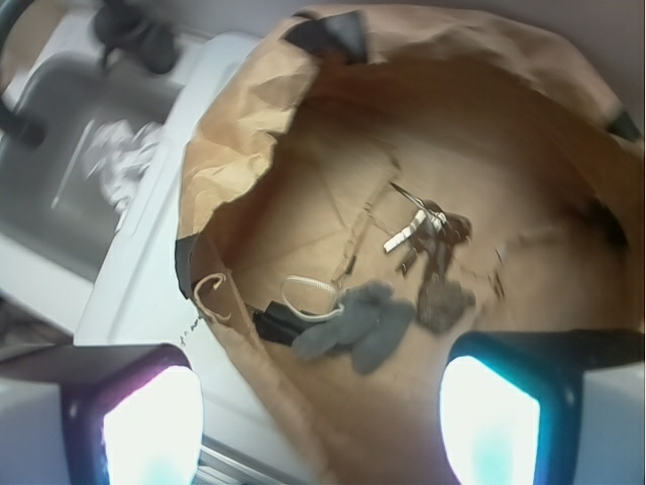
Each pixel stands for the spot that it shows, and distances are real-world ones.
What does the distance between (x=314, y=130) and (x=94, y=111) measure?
217 millimetres

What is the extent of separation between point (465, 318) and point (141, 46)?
32.8cm

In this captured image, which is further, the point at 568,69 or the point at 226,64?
the point at 226,64

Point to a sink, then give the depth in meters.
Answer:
(81, 152), 0.303 meters

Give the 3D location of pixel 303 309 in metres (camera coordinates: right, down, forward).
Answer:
(-0.003, 0.044, 0.237)

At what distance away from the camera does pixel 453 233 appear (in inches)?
9.37

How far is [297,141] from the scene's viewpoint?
9.91 inches

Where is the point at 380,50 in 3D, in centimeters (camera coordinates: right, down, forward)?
(3.5, -9.5, 15.7)

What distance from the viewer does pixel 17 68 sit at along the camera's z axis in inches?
12.02

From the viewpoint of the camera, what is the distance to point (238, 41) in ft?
0.879

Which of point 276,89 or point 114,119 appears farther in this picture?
point 114,119

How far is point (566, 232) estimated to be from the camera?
229 millimetres

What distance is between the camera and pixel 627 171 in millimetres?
150

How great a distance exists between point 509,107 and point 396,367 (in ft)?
0.617

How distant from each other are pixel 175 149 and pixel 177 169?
17 mm

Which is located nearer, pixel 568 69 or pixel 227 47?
pixel 568 69

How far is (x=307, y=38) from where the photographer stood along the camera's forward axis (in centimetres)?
14.1

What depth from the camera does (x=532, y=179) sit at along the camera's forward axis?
23.6 centimetres

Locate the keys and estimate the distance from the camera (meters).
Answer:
[425, 233], 0.239 meters
